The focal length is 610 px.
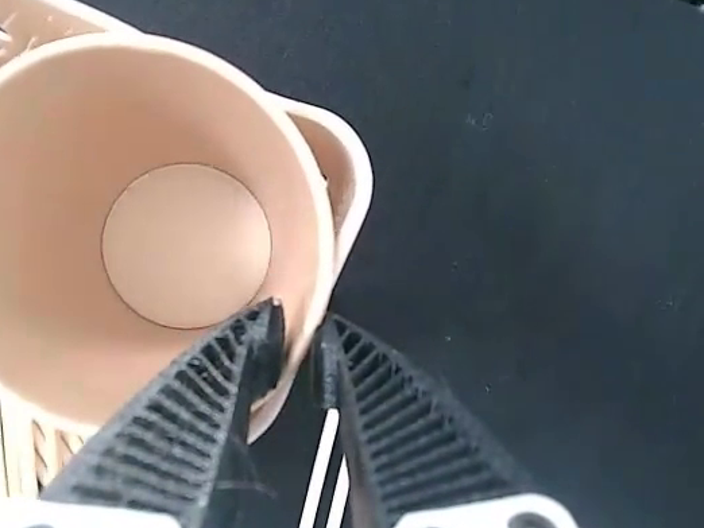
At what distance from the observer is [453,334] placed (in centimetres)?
28.5

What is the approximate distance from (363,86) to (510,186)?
86 millimetres

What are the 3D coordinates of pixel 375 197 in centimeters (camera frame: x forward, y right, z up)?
(29.1, 1.1, 3.2)

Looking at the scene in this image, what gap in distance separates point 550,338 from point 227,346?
8.22 inches

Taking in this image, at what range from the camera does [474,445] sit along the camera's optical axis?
9.2 centimetres

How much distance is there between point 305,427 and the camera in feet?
0.895

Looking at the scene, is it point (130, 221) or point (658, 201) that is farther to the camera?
point (658, 201)

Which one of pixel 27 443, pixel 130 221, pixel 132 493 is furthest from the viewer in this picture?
pixel 27 443

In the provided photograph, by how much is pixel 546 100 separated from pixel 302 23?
0.126 meters

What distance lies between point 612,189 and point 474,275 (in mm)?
82

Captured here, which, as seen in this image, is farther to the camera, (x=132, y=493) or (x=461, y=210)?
(x=461, y=210)

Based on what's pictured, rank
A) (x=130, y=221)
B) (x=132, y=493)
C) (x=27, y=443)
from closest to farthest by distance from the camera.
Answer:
(x=132, y=493) → (x=130, y=221) → (x=27, y=443)

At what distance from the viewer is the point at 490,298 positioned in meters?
0.289

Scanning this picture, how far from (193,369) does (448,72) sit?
0.777ft

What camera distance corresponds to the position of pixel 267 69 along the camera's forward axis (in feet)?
0.955

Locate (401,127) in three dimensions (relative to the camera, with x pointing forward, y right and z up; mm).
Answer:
(295, 24, 66)

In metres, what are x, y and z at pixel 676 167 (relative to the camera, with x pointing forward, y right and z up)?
(0.306, 0.159, 0.048)

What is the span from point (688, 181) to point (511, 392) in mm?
137

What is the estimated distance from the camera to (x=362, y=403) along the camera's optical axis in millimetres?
101

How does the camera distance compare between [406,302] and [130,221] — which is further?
[406,302]

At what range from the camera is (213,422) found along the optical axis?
9.6 cm

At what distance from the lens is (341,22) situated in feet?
0.974

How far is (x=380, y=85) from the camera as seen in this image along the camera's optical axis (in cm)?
29.6
